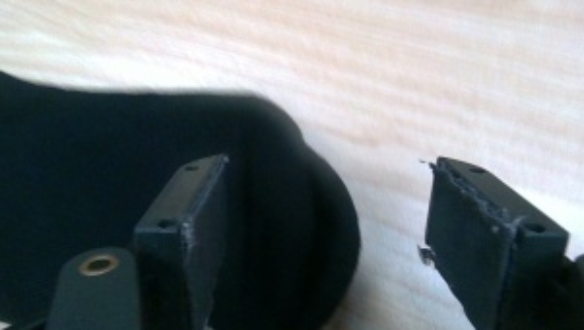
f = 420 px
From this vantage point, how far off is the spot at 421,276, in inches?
5.1 inches

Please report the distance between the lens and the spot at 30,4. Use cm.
19.0 centimetres

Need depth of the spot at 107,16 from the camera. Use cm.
18.5 centimetres

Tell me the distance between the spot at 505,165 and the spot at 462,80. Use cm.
3.9 centimetres

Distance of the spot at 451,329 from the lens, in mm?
123 millimetres

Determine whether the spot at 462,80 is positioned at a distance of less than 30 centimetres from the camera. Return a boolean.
true

